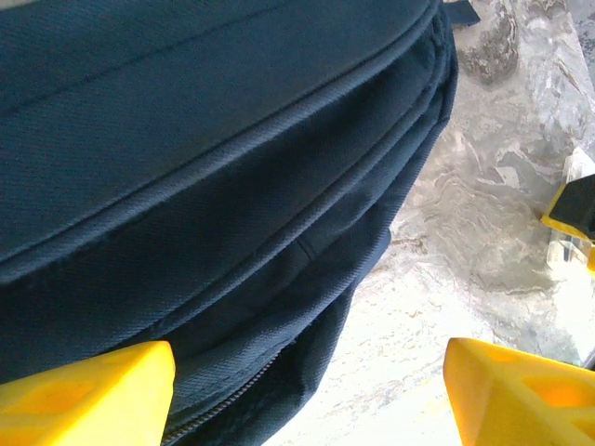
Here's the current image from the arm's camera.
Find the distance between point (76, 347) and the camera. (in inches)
4.5in
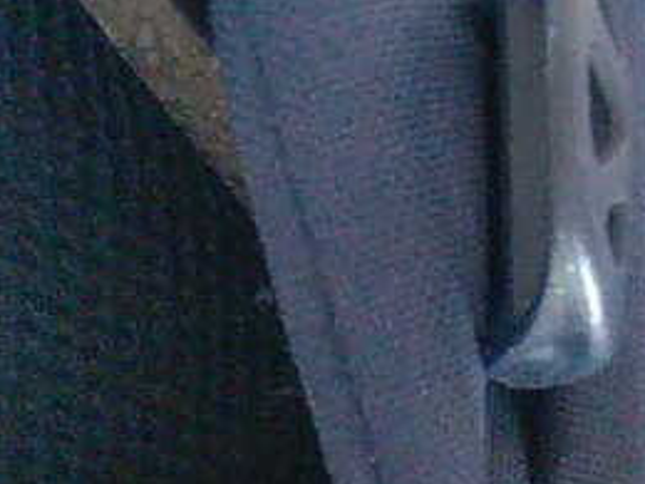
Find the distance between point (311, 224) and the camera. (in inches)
2.9in
